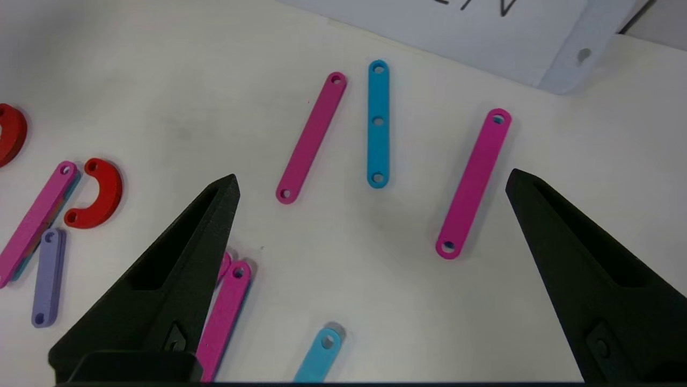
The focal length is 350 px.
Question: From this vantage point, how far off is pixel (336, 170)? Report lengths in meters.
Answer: Around 0.305 meters.

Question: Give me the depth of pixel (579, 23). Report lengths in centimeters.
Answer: That's 25.8 centimeters.

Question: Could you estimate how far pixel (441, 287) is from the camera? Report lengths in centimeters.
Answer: Pixel (441, 287) sits about 27.2 centimeters away.

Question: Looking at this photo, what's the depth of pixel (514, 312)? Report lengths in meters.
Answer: About 0.261 meters.

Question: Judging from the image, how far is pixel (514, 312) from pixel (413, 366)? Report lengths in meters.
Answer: Best guess: 0.087 meters.

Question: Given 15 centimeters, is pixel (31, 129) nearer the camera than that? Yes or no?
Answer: No.

